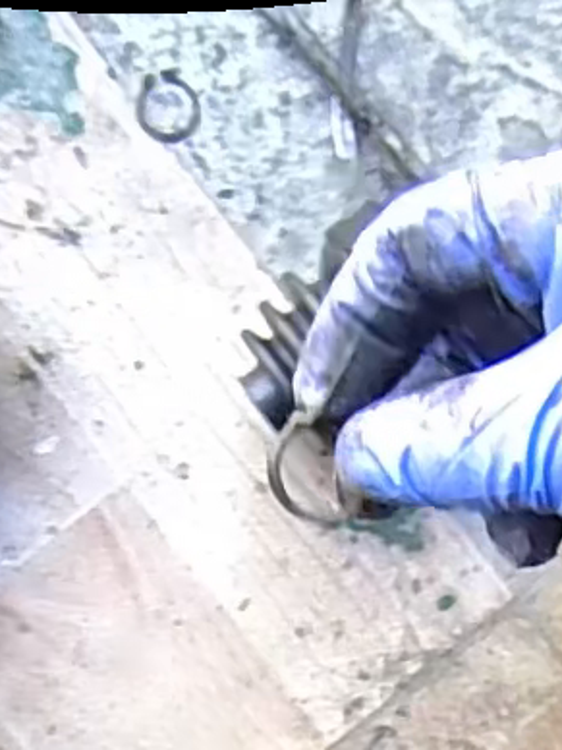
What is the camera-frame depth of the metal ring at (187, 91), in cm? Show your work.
Edge pixels: (168, 69), (168, 143)
Physical span across the line of sight ≈ 3.0 cm
Span in the image = 143 - 69 = 74 px
Focal length ≈ 1100 px
Distance = focal length × physical span / span in the image = 1100 × 3.0 / 74 = 44.6 cm
